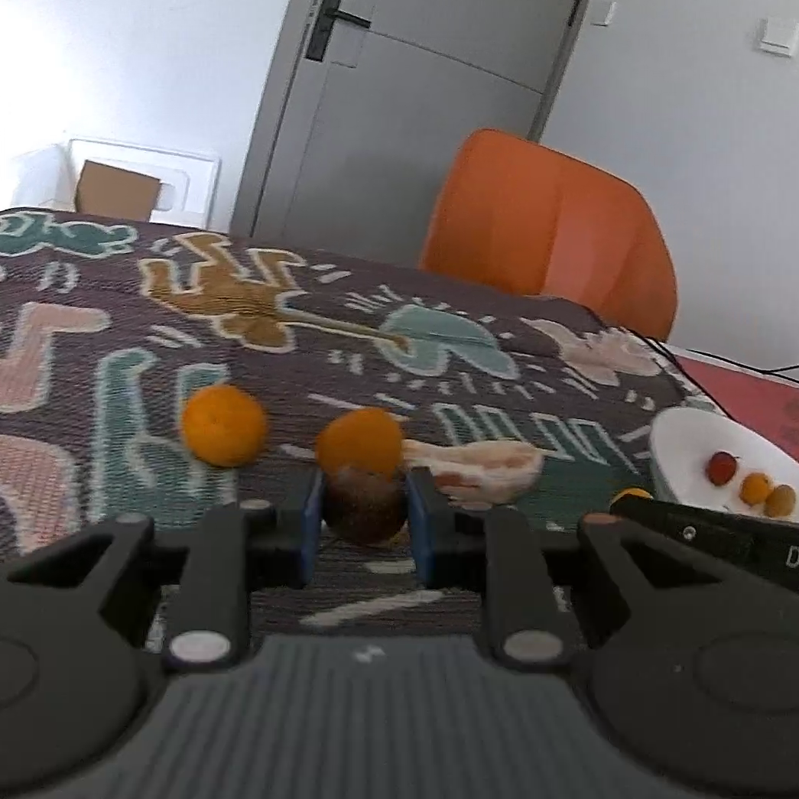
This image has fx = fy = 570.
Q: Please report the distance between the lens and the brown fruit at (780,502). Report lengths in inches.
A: around 12.6in
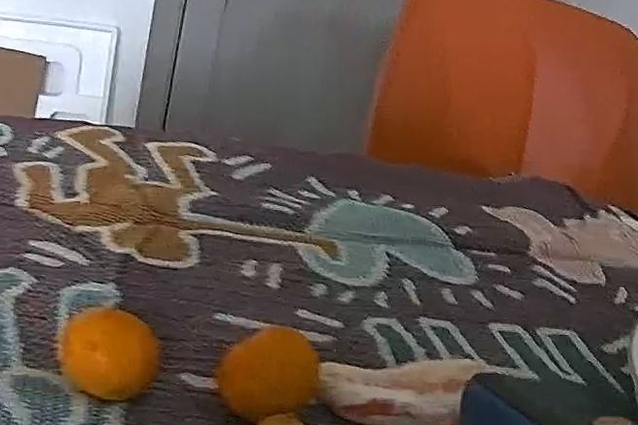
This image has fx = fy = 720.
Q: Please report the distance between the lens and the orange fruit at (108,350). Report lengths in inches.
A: around 10.3in
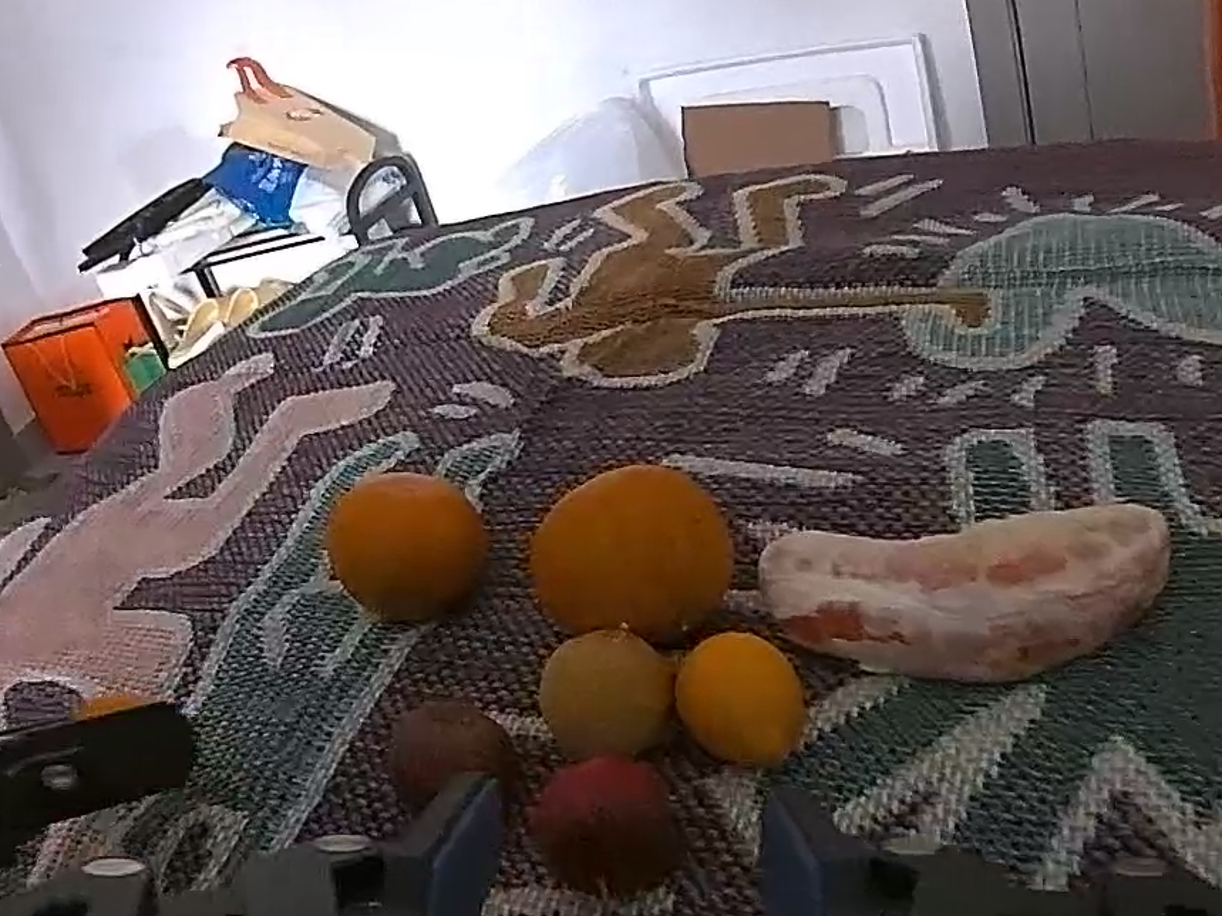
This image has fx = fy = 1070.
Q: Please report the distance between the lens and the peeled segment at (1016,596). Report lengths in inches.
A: around 7.3in
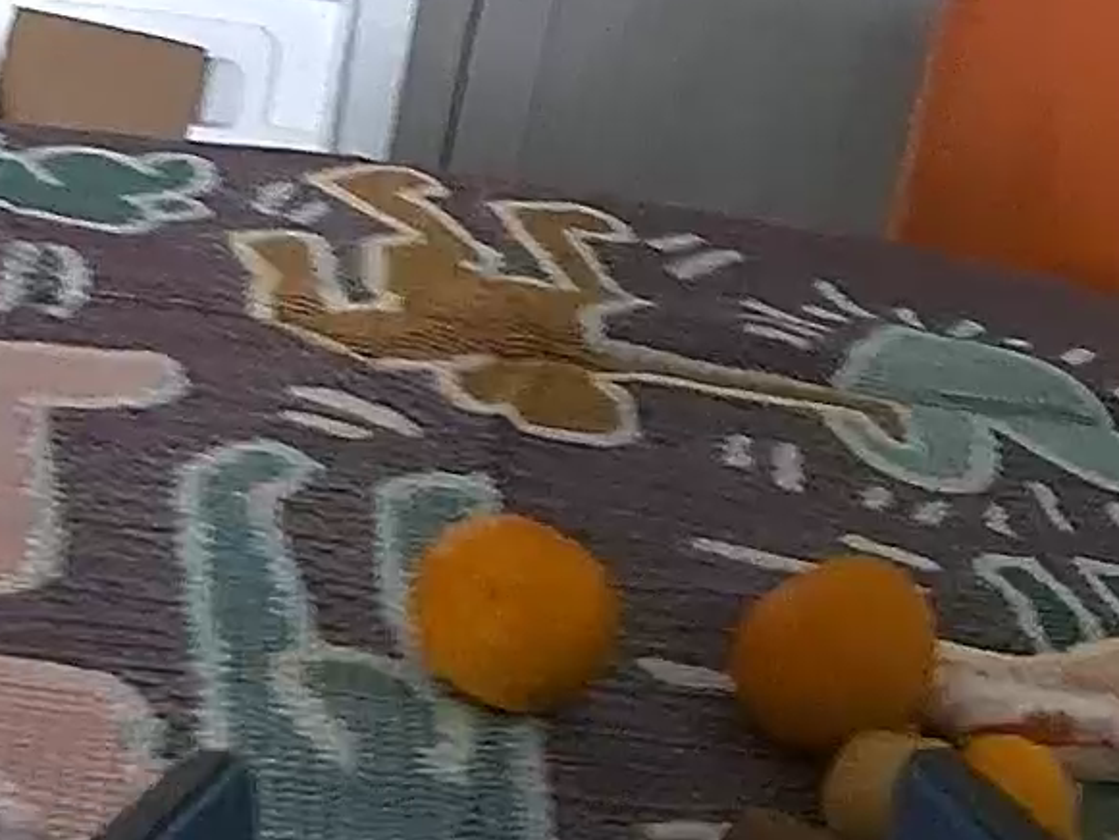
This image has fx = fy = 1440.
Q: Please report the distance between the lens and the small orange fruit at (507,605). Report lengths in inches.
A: around 9.8in
